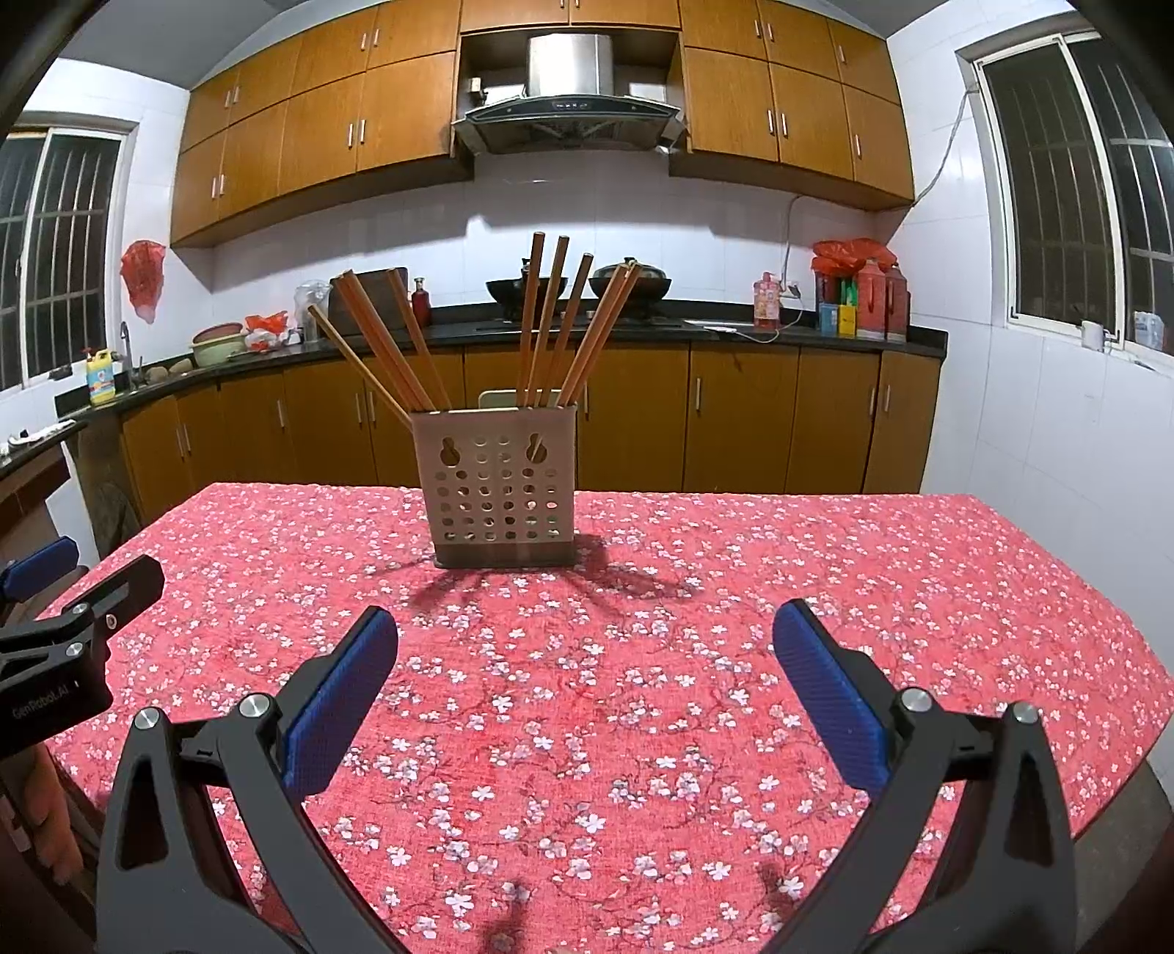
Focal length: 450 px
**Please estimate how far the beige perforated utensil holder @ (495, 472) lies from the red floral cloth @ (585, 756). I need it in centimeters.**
22.9 cm.

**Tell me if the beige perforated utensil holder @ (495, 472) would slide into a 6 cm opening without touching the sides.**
No.

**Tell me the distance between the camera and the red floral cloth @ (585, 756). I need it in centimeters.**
21.5 cm.

